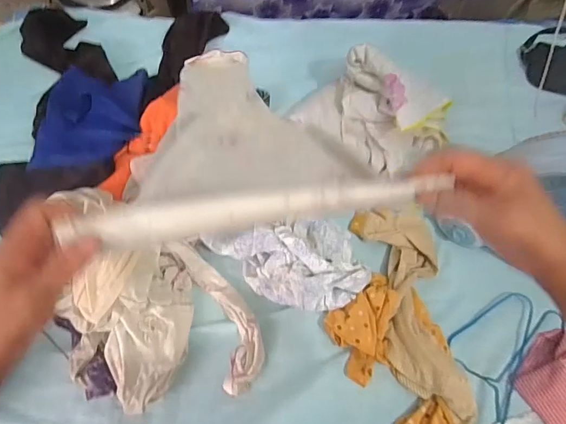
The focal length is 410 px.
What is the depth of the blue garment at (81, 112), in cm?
94.7
